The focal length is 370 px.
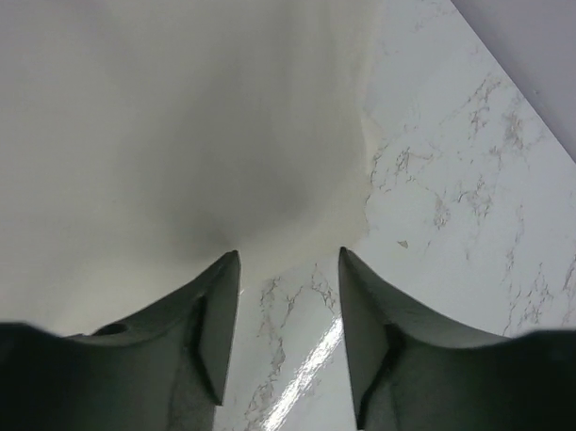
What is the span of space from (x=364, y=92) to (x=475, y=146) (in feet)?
0.400

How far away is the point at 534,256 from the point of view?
37.5cm

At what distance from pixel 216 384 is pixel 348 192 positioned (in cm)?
19.8

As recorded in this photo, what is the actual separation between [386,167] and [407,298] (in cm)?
21.4

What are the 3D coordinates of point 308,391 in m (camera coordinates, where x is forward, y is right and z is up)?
(0.321, 0.018, -0.154)

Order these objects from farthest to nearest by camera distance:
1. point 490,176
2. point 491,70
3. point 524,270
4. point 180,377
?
point 524,270 > point 490,176 > point 491,70 > point 180,377

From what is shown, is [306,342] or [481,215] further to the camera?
[481,215]

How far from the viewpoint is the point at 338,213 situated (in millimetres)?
284

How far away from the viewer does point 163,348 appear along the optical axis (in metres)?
0.066

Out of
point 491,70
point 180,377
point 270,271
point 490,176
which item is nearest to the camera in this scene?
point 180,377

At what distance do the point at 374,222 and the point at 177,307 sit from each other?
0.235 metres

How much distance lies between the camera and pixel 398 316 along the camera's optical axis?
0.082 metres

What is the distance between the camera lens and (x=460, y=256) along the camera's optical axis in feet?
1.122

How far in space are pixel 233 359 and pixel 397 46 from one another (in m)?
0.271

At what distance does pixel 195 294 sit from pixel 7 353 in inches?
2.59

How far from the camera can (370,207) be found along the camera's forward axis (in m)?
0.299

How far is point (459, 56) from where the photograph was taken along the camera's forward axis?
0.295 metres

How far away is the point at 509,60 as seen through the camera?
11.94 inches

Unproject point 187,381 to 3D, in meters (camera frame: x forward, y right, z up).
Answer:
(0.078, -0.021, -0.035)

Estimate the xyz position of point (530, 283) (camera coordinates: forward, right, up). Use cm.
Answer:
(38.2, 25.4, -7.2)

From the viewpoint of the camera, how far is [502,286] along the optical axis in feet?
1.212

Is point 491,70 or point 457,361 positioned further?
point 491,70

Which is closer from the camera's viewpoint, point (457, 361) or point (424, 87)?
point (457, 361)
